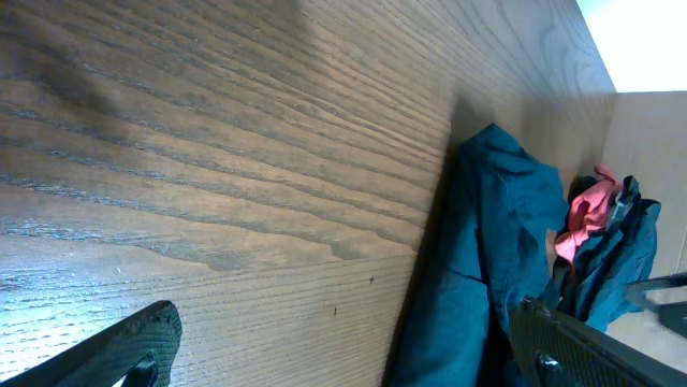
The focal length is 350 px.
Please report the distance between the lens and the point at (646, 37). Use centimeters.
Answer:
57.7cm
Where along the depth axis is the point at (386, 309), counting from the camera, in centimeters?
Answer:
28.2cm
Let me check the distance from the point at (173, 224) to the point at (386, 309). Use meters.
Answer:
0.187m
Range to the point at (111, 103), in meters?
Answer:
0.128m
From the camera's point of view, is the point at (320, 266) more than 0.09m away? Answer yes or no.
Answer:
yes
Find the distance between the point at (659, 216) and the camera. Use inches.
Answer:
29.3in
